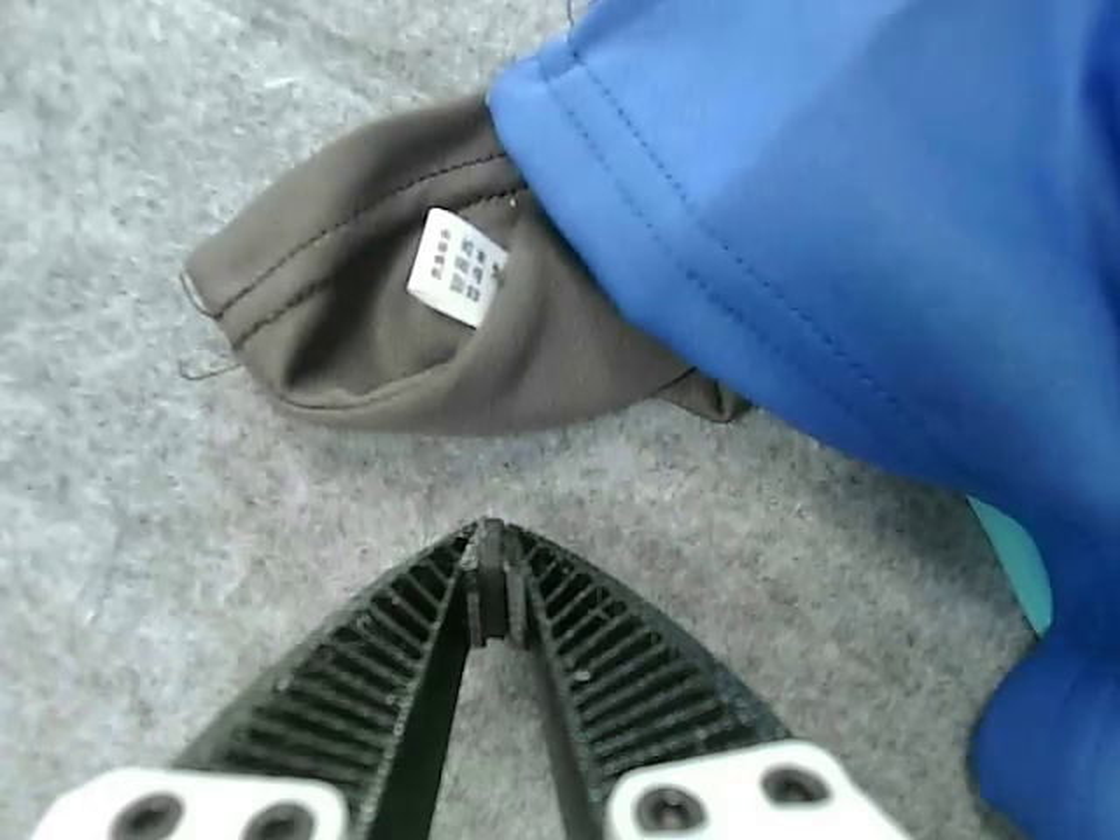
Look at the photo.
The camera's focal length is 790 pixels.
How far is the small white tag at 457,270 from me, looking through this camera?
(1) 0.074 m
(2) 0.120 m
(2) 0.120 m
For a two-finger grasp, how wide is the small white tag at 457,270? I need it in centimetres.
1.4 cm
